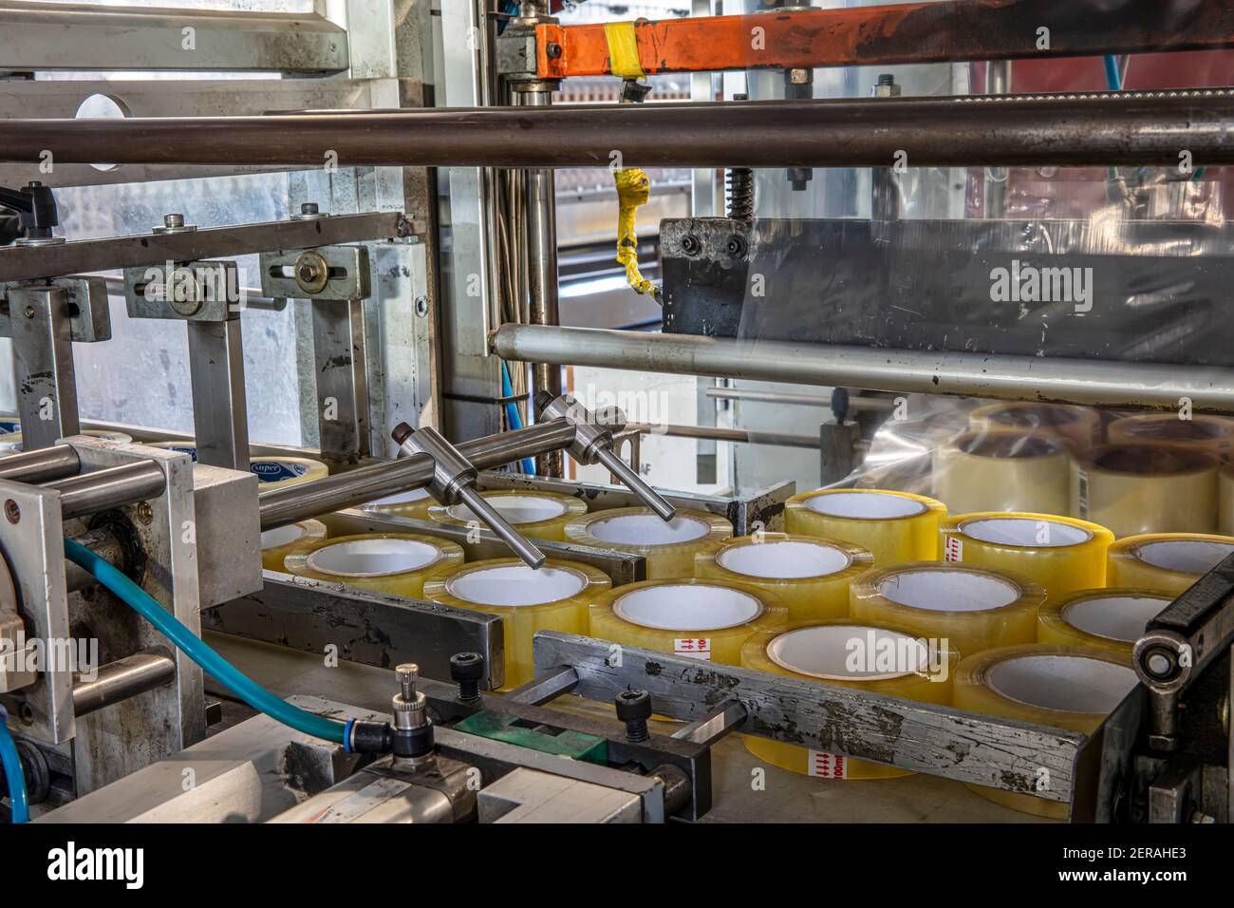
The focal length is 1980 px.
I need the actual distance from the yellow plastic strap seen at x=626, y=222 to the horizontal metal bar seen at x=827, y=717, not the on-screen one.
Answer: 58.0 centimeters
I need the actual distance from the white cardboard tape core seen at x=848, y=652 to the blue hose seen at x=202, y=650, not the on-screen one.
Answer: 37.0 centimeters
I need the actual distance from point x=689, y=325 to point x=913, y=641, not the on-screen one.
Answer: 31.4 centimeters
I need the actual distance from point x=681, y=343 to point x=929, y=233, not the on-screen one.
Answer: 17.1 centimeters
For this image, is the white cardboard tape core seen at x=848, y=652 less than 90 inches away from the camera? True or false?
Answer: true
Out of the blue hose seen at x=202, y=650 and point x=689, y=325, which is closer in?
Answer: the blue hose seen at x=202, y=650
